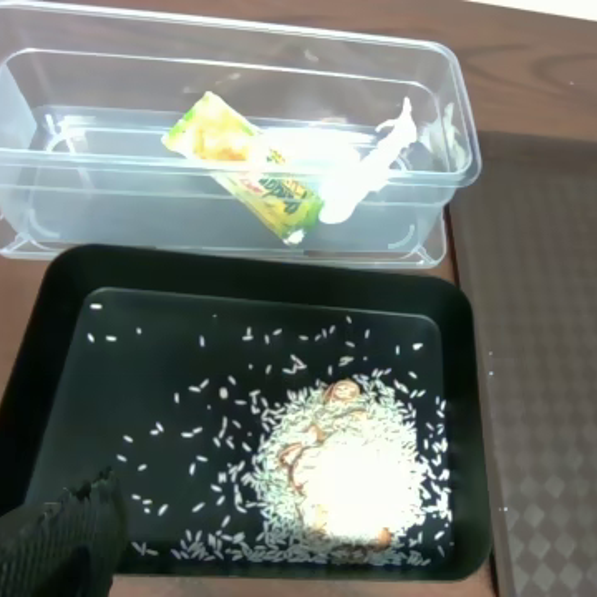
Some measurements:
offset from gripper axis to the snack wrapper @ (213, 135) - 5 in left and 0 in up.
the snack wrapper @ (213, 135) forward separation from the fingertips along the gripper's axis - 14 in.
